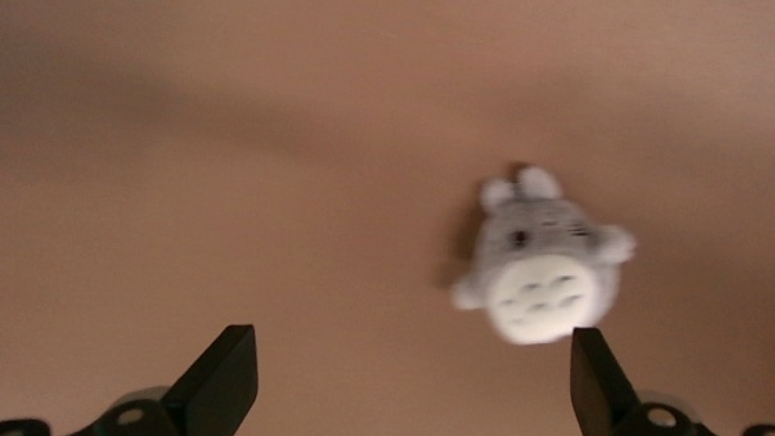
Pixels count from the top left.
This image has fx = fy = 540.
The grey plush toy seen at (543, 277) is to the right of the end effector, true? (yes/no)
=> Yes
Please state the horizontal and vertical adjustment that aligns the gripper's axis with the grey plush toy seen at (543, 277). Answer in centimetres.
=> Move the gripper 6.6cm to the right and 2.2cm down.
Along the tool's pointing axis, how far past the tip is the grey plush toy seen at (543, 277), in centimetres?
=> Something like 14.8cm.
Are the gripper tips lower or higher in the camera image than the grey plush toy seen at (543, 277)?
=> In the camera image, the gripper tips appear lower than the grey plush toy seen at (543, 277).
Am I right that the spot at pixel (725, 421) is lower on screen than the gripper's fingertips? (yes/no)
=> Yes.
